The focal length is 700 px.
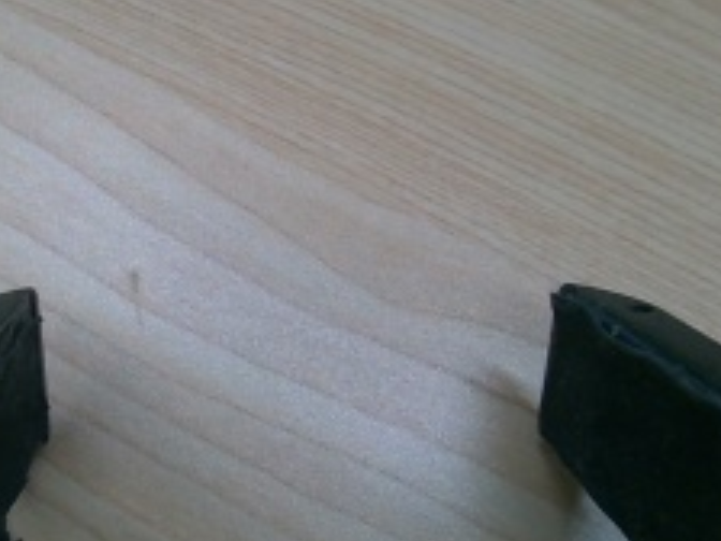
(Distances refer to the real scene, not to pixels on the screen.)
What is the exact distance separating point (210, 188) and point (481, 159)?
0.050 metres

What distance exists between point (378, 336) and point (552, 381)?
29mm

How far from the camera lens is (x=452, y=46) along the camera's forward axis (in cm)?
15.0

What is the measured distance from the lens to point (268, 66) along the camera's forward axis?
140mm

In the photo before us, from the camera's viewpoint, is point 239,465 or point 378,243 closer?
point 239,465

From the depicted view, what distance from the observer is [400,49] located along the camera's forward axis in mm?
148

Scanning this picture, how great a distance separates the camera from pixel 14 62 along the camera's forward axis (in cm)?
13.1

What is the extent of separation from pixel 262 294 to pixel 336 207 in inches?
0.87

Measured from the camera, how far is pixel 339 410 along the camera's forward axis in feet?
0.350

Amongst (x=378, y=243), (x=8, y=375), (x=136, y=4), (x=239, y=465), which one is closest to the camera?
(x=8, y=375)

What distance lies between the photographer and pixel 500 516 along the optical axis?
0.103 m

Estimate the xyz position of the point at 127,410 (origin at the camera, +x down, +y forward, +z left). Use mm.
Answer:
(21, 101, 35)

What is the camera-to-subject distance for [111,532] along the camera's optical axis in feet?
0.301

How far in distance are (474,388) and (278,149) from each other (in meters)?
0.055

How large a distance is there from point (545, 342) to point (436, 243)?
24 mm

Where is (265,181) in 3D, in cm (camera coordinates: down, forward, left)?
(-1.6, 12.6, 1.7)

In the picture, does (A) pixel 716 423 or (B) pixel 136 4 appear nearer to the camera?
(A) pixel 716 423

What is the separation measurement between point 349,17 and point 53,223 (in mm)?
77

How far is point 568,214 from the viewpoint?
0.132m

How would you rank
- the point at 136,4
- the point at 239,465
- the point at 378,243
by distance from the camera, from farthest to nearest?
the point at 136,4, the point at 378,243, the point at 239,465

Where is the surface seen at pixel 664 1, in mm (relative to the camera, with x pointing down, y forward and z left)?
(-58, 166, -65)

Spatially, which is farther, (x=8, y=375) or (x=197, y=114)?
(x=197, y=114)

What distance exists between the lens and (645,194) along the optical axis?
137 mm
